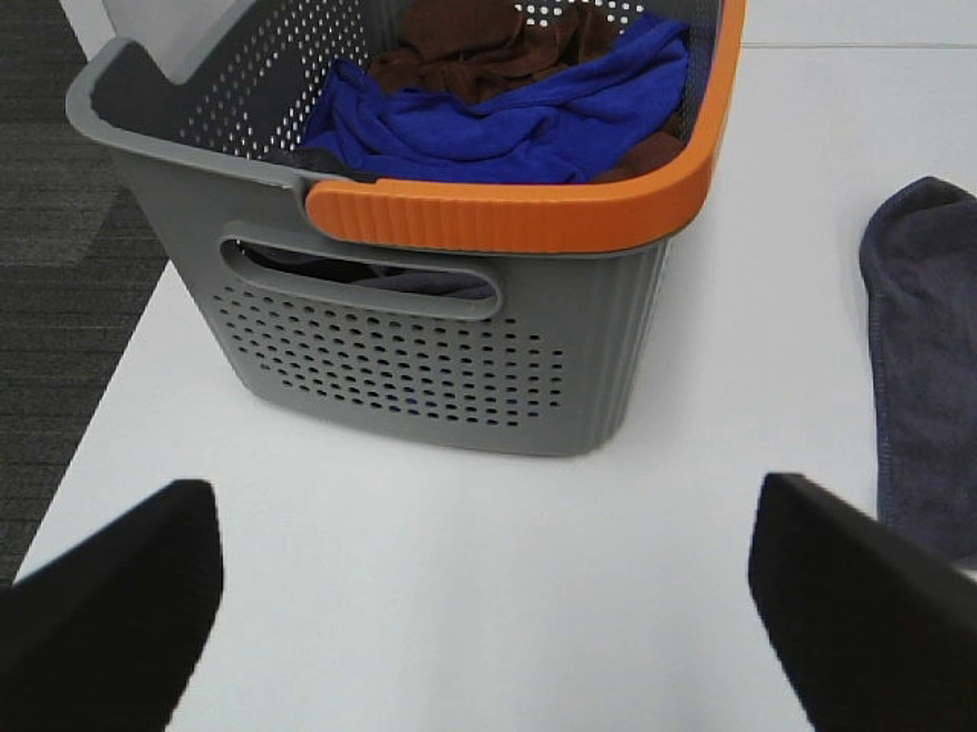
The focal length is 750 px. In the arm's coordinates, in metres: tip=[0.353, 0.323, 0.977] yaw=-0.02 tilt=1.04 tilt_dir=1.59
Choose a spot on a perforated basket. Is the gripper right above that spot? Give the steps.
Perforated basket: at (521, 369)
Where the gripper would land: below the picture
Gap right in the picture ≈ 0.009 m
Gap up in the picture ≈ 0.148 m
Picture right, in the arm's axes = (cos(yaw), sin(yaw)) = (cos(-0.02), sin(-0.02)) = (1.000, -0.020)
Picture up, in the arm's axes = (-sin(yaw), cos(yaw)) = (0.020, 1.000)
Move = gap right * picture right + gap up * picture up = 0.009 * (1.000, -0.020) + 0.148 * (0.020, 1.000) = (0.012, 0.148) m
Target = tip + move = (0.353, 0.323) + (0.012, 0.148) = (0.365, 0.471) m
Length of the move = sqrt(0.012^2 + 0.148^2) = 0.148 m
Lined up (within 0.02 m)? 0.148 >= 0.02, so no
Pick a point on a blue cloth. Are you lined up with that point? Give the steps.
Blue cloth: at (565, 128)
Where the gripper would land: below the picture
Gap right in the picture ≈ 0.045 m
Gap up in the picture ≈ 0.381 m
Picture right, in the arm's axes = (cos(yaw), sin(yaw)) = (cos(-0.02), sin(-0.02)) = (1.000, -0.020)
Picture up, in the arm's axes = (-sin(yaw), cos(yaw)) = (0.020, 1.000)
Move = gap right * picture right + gap up * picture up = 0.045 * (1.000, -0.020) + 0.381 * (0.020, 1.000) = (0.053, 0.380) m
Target = tip + move = (0.353, 0.323) + (0.053, 0.380) = (0.406, 0.703) m
Length of the move = sqrt(0.053^2 + 0.380^2) = 0.384 m
Lined up (within 0.02 m)? 0.384 >= 0.02, so no
